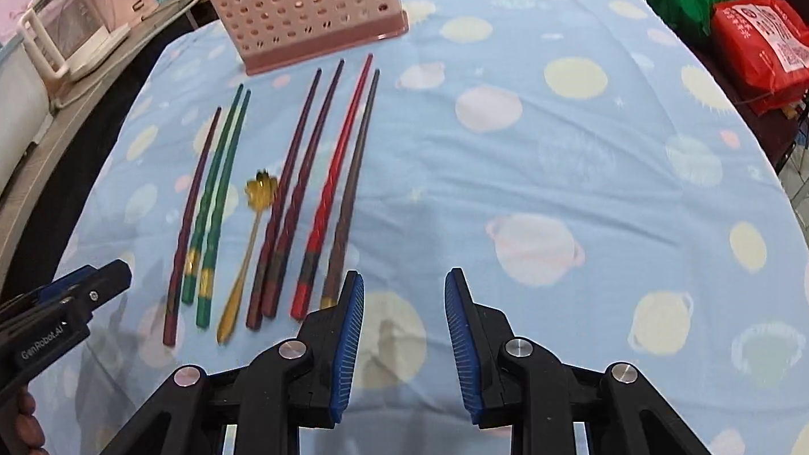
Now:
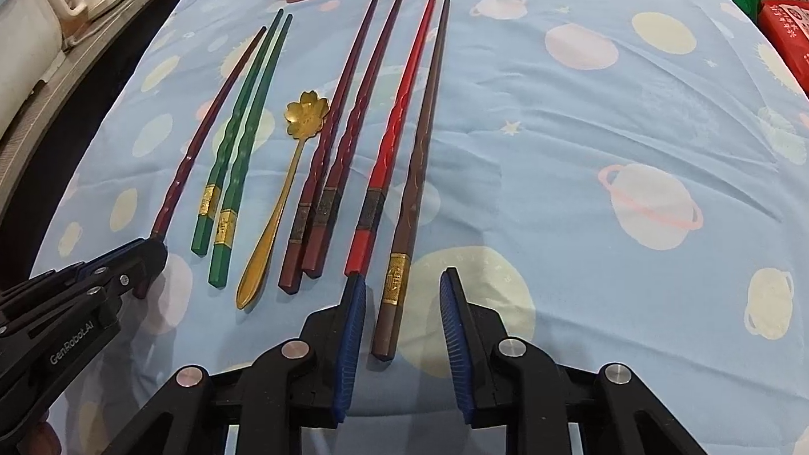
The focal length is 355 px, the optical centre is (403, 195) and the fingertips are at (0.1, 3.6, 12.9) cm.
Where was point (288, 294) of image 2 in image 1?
[254, 332]
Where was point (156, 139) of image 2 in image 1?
[144, 207]
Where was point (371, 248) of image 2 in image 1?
[308, 298]
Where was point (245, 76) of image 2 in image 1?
[212, 155]
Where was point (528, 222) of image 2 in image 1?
[425, 272]
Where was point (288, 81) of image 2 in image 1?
[247, 158]
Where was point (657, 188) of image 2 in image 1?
[541, 233]
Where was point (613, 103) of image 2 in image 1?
[509, 161]
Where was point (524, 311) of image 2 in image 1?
[418, 341]
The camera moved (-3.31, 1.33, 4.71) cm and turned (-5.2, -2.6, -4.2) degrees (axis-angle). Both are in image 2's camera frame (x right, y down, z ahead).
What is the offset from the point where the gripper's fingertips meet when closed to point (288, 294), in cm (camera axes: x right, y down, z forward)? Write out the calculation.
Match in image 1: (254, 332)
Lens distortion: too large to triangulate
Depth by eye: about 13.8 cm
Right of the camera: about -4.8 cm
Down from the camera: about 4.1 cm
Offset = (right, down, depth) - fingertips = (-4.8, 4.1, 13.8) - (0.1, 3.6, 12.9) = (-4.9, 0.5, 0.9) cm
Between the fingers? maybe
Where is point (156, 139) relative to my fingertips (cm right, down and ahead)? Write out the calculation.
Match in image 1: (144, 207)
Lens distortion: too large to triangulate
Depth by eye: about 22.4 cm
Right of the camera: about -19.1 cm
Down from the camera: about -4.3 cm
Offset = (right, down, depth) - fingertips = (-19.1, -4.3, 22.4) - (0.1, 3.6, 12.9) = (-19.2, -7.9, 9.5) cm
Between the fingers? no
